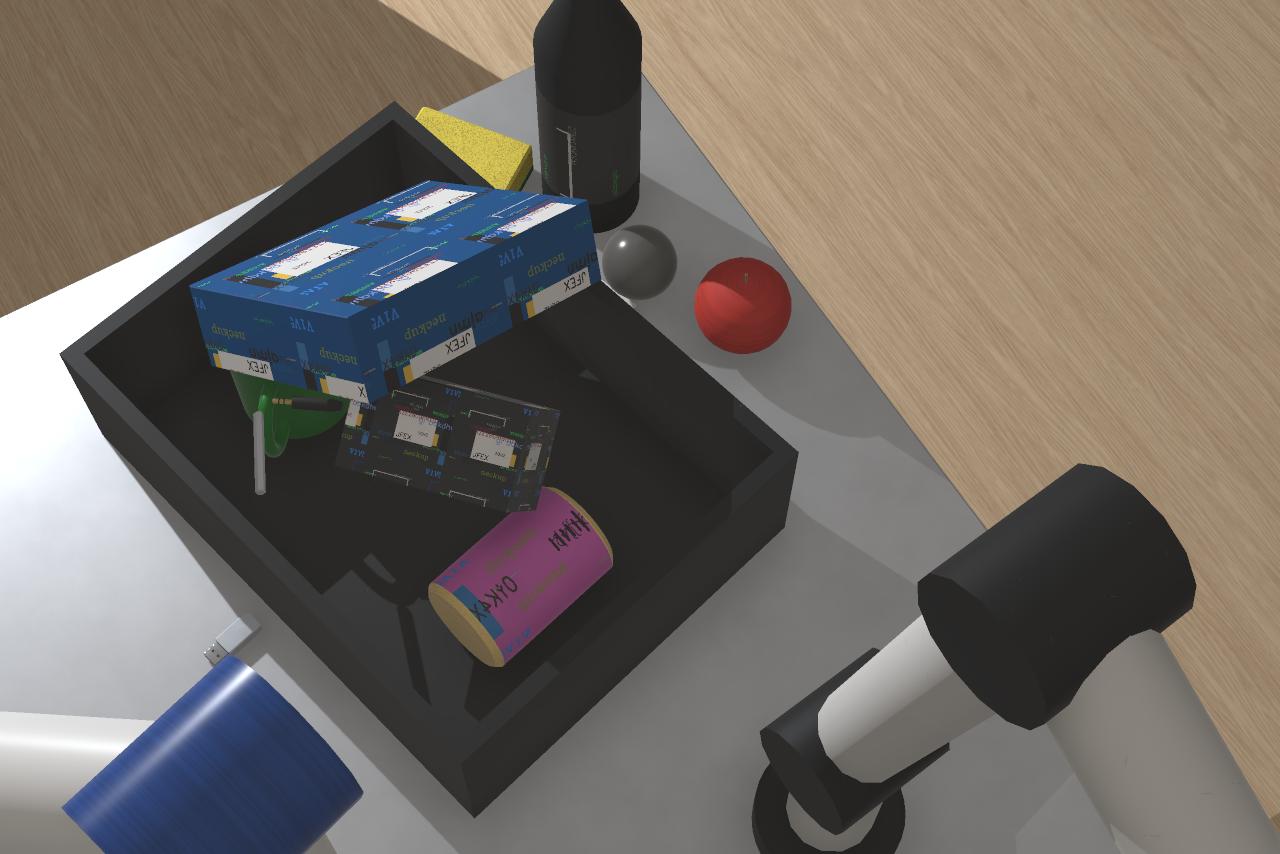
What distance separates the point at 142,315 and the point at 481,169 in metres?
0.296

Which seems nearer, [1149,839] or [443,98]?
[1149,839]

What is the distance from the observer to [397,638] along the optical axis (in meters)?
1.298

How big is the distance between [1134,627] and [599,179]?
0.746m

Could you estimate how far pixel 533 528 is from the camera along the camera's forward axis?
1.257 meters

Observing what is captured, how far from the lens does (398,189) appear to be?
142.8 centimetres

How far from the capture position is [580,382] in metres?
1.392

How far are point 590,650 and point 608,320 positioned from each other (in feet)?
0.804

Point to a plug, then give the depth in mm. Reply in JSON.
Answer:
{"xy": [234, 638], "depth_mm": 1292}

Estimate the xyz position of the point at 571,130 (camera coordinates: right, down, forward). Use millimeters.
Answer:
(-49, -211, 1342)

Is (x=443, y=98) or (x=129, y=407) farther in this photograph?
(x=443, y=98)

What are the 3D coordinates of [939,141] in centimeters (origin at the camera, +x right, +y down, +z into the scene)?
(35.8, -34.2, 225.3)

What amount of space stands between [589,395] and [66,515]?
0.384 metres

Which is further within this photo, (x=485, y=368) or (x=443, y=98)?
(x=443, y=98)

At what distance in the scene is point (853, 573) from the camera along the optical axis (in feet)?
4.358

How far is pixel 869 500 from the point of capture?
4.444ft

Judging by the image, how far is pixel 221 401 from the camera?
1.382 m

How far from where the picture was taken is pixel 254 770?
722mm
